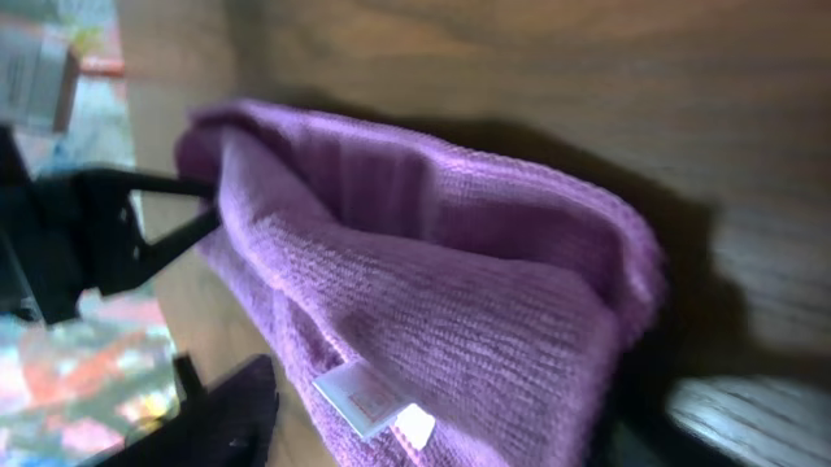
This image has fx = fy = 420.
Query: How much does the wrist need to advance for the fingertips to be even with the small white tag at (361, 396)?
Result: 0.2 inches
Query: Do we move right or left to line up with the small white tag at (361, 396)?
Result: left
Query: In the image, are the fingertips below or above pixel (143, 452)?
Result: above
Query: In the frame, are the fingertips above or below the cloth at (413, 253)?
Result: below
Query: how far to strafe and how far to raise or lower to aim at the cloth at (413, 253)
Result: 0.0 inches right and 1.1 inches up
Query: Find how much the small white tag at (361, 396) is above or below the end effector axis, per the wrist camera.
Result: 0.3 inches down
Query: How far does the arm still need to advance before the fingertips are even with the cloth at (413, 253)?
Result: 0.5 inches
